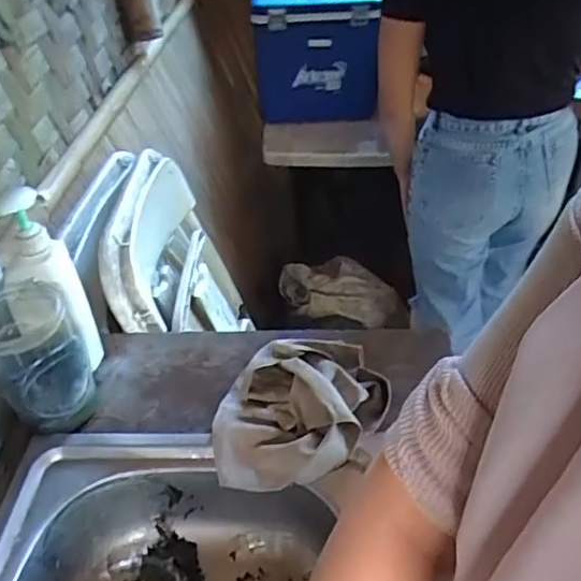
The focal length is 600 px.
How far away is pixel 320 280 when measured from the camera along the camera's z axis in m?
1.753

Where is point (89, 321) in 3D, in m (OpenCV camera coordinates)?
(-0.250, 0.039, 0.735)

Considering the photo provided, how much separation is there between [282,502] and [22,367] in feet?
1.022

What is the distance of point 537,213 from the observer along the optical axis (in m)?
1.203

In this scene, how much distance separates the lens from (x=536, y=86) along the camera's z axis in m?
1.091

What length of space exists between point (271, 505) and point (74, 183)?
2.198 ft

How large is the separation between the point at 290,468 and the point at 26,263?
1.184ft

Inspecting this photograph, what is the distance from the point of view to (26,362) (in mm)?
616

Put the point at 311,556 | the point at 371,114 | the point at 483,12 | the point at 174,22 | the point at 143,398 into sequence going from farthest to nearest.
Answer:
the point at 371,114, the point at 174,22, the point at 483,12, the point at 143,398, the point at 311,556

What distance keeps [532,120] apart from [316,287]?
0.794m

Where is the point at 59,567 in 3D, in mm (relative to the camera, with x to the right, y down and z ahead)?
(-248, 298, 631)

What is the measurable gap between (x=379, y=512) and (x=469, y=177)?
911 mm

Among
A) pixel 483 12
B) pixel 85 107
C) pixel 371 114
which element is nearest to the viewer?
pixel 483 12

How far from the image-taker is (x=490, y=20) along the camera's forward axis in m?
1.049

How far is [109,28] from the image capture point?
4.311 ft

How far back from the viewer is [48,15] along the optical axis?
1076 millimetres

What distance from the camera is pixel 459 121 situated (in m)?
1.100

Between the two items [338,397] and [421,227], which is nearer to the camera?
[338,397]

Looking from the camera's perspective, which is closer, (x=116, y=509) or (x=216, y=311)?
(x=116, y=509)

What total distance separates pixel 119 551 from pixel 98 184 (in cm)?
56.1

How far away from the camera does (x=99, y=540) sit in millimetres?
651

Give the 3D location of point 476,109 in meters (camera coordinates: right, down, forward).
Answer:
(0.338, -0.331, 1.106)
